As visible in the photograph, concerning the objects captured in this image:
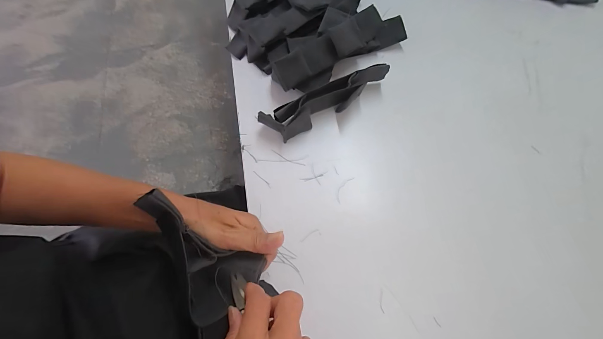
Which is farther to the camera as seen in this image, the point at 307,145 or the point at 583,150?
the point at 583,150

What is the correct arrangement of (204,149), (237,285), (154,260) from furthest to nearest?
(204,149) → (154,260) → (237,285)

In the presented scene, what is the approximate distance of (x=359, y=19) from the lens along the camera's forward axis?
427 mm

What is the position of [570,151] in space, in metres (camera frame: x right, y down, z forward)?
(0.455, -0.031, 0.450)

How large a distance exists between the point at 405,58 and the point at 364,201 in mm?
255

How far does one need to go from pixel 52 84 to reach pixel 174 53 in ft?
2.65

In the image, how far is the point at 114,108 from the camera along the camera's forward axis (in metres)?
1.48

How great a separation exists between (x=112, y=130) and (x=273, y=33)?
55.57 inches

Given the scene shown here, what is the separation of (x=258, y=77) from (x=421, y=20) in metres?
0.30

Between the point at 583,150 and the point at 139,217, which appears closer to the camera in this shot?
the point at 139,217

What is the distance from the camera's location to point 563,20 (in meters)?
0.46

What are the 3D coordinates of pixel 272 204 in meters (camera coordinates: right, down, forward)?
(-0.040, 0.049, 0.365)

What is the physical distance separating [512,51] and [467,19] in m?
0.09

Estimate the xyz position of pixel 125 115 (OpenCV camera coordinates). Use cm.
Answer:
(-95.9, -29.2, 144.9)

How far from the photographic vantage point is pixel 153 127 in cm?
138.5

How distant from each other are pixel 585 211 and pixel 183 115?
1.48m

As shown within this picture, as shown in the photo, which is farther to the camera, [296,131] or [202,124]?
[202,124]

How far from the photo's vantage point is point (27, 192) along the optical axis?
25.3 cm

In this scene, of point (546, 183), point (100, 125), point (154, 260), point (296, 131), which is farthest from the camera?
point (100, 125)

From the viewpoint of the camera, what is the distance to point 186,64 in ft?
5.05

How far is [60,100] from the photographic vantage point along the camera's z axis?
1.56m

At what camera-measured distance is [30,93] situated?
64.43 inches

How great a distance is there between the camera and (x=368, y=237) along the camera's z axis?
1.172 feet
